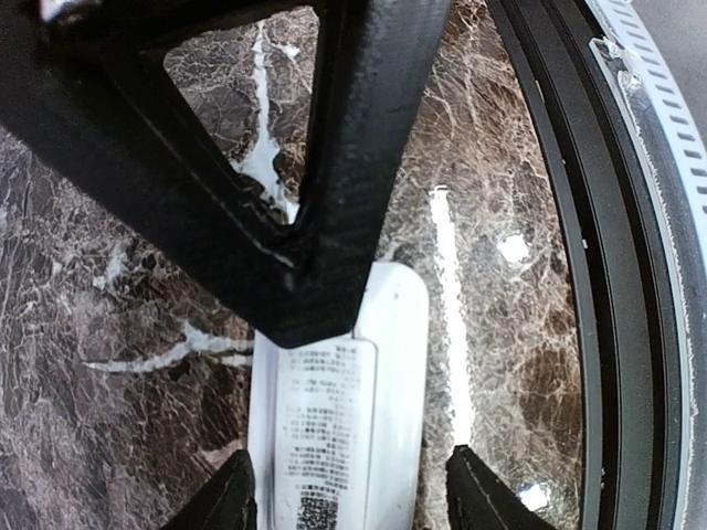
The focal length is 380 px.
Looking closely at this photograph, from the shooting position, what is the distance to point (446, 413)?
11.3 centimetres

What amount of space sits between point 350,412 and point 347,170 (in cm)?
5.9

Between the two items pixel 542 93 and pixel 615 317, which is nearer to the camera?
pixel 615 317

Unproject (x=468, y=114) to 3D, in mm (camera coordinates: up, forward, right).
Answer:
(62, 139, 50)

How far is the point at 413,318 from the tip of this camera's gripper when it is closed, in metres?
0.044

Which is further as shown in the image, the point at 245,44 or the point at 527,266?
the point at 245,44

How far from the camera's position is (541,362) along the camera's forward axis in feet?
0.383

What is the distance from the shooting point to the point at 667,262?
0.125 m

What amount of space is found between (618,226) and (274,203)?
5.45 inches

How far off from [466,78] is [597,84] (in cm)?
7.6

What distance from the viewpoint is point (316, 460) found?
0.278 feet

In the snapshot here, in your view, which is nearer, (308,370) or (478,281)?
(308,370)

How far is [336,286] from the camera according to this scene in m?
0.066

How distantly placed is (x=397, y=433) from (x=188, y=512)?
0.176 ft

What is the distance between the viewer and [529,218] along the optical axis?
129 millimetres

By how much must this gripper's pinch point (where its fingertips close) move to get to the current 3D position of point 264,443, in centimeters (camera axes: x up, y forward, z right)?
(0.6, 0.3, -2.4)

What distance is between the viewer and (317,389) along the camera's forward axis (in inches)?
3.49

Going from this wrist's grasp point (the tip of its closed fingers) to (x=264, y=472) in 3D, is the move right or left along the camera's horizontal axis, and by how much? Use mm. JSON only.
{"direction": "left", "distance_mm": 24}

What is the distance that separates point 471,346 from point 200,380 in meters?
0.089

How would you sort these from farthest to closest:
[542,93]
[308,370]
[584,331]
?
[542,93] → [584,331] → [308,370]

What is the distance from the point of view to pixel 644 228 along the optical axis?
0.129m

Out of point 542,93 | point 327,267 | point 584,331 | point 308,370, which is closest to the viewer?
point 327,267

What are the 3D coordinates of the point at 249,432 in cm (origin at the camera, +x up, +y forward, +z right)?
(-4.8, 10.1, -2.8)

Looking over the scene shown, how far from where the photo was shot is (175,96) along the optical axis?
0.060 metres

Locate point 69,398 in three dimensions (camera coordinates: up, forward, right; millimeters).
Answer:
(-49, 110, -103)

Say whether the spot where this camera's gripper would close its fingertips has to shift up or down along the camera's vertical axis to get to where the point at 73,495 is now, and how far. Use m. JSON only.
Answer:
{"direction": "down", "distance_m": 0.034}

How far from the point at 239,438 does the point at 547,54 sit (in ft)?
0.701
